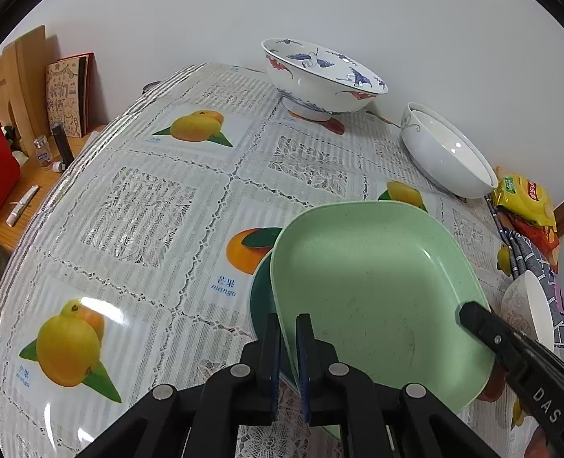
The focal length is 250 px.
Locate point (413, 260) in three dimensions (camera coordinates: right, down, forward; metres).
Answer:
(0.098, 0.022, 0.168)

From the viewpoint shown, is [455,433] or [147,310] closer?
[455,433]

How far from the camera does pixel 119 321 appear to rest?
0.127 metres

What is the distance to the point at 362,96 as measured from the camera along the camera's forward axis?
0.256 meters

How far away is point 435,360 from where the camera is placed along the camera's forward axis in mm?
132

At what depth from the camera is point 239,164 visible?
8.99 inches

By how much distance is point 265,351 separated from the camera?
0.084m

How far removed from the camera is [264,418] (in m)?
0.058

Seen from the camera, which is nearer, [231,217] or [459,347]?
[459,347]

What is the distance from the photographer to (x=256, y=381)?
70 millimetres

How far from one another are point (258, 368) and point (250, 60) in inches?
18.27

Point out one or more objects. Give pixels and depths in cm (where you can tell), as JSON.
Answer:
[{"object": "dark green plate", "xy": [262, 296]}, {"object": "light green square plate", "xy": [372, 296], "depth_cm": 15.4}]

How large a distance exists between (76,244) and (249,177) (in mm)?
158

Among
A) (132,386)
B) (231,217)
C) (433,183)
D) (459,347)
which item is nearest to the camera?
(132,386)

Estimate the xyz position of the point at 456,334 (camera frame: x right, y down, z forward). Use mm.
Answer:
(126, 72, 136)

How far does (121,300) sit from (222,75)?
1.188ft

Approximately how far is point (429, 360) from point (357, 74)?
0.393m

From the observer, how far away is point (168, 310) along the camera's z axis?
0.140 meters
